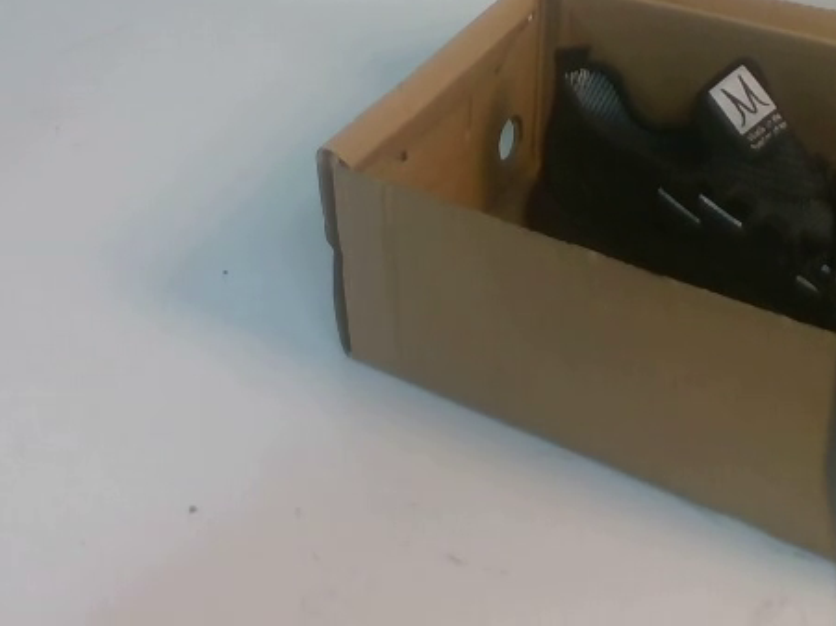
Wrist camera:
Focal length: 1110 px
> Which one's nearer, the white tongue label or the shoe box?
The shoe box.
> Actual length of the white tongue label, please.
3.7 centimetres.
